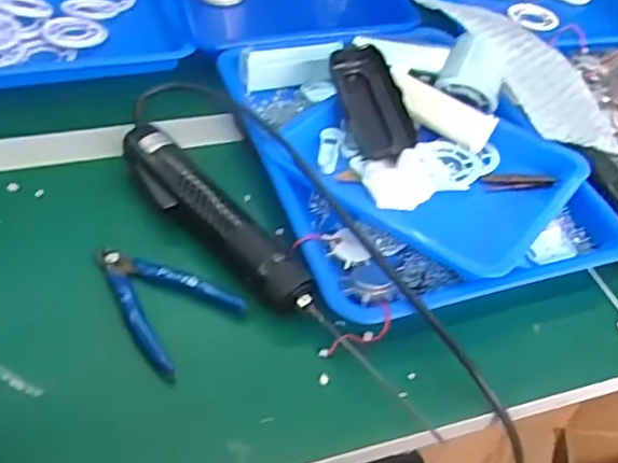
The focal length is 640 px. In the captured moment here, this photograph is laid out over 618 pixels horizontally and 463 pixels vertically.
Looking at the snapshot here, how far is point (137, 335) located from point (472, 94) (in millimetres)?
364

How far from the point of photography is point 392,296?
43.9cm

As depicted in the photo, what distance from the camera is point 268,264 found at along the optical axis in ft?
1.41

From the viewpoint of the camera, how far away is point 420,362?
0.42 meters

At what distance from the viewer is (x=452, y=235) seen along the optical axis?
1.549 ft

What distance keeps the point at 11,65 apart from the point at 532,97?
475 millimetres

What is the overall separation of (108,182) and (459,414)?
0.32 m

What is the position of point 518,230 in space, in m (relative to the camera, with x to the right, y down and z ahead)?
(0.155, 0.000, 0.471)

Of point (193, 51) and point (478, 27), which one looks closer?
point (478, 27)

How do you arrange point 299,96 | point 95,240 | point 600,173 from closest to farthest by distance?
point 95,240 → point 600,173 → point 299,96

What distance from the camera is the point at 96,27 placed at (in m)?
0.66

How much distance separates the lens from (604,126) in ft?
1.84

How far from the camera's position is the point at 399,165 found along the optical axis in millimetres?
520

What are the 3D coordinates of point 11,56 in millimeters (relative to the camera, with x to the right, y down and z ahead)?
(-283, -167, 612)

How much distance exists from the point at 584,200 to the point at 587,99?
0.10 metres

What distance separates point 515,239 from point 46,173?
0.37 metres

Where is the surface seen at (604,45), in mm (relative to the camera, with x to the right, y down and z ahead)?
(313, -197, 680)

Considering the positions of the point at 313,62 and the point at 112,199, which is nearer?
the point at 112,199

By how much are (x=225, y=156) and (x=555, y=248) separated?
281 mm

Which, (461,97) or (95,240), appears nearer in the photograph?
(95,240)

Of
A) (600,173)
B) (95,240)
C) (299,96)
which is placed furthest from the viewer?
(299,96)

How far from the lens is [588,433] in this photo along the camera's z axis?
1.11 meters

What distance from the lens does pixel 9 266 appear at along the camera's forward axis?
45.1cm
